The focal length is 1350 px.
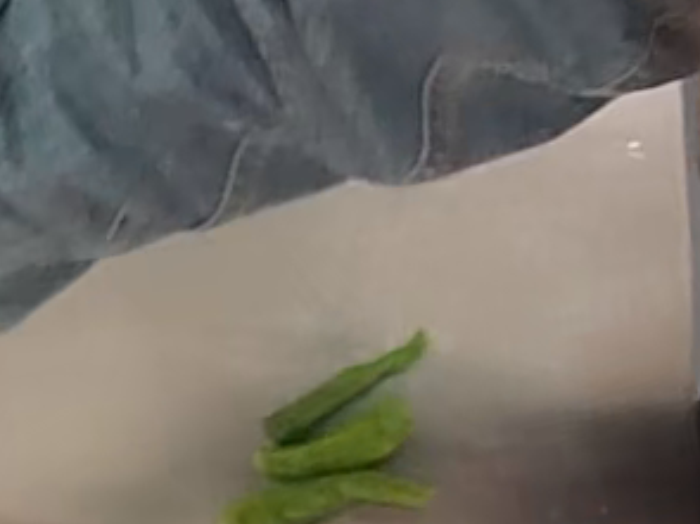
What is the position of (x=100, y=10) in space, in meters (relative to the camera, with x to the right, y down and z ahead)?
(-0.070, -0.071, 0.388)

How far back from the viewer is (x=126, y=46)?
38.5 centimetres

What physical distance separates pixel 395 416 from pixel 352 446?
0.99 inches

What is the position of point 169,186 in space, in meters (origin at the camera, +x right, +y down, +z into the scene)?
(-0.055, -0.023, 0.420)

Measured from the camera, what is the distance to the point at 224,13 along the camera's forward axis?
37.6 cm

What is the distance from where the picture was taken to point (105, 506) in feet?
2.899

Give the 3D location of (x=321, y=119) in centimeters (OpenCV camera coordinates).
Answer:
(-0.8, -3.8, 36.6)

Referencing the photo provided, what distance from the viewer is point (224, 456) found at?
3.097 ft

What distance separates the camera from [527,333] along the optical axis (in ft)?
3.204

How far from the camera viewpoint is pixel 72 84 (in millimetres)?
403

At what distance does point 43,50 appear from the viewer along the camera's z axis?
40.1 centimetres

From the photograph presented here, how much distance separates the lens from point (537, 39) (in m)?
0.326

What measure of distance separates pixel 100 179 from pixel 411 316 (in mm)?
590

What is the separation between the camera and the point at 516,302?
0.971 metres
